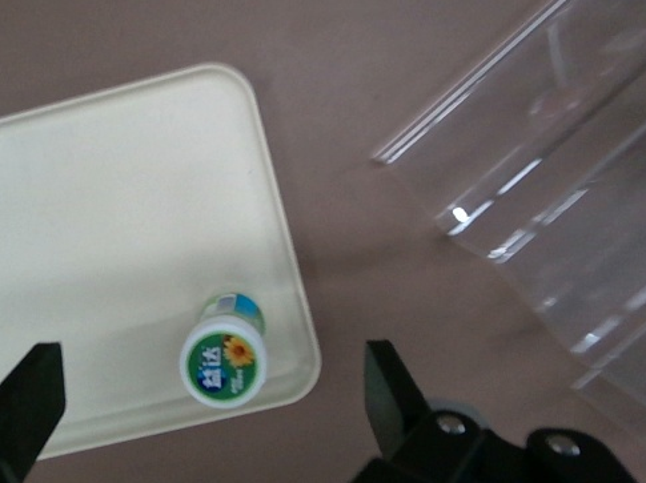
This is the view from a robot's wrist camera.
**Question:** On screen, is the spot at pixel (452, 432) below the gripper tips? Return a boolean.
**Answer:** true

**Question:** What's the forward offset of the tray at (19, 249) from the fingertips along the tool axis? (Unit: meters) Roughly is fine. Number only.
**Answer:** 0.25

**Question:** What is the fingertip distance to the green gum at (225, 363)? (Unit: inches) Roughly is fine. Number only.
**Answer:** 7

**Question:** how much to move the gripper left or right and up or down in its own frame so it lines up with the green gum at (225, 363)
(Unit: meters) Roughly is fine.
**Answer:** 0.01 left, 0.09 down

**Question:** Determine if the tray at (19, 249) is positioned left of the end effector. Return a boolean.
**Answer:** true

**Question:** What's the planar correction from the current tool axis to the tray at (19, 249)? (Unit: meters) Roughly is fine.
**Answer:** 0.18 left, 0.04 down

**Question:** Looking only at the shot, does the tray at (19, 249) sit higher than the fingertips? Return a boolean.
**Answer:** true

